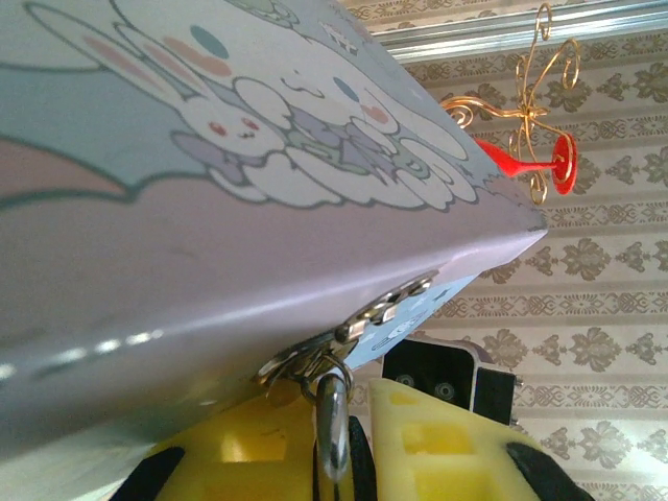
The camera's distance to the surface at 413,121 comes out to 120 millimetres.
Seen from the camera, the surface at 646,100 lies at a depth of 655 millimetres.
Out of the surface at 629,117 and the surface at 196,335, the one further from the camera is the surface at 629,117.
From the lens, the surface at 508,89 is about 700 millimetres away.
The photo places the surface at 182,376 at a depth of 54 millimetres.
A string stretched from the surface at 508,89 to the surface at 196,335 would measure 781 millimetres.
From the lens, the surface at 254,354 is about 63 millimetres away.
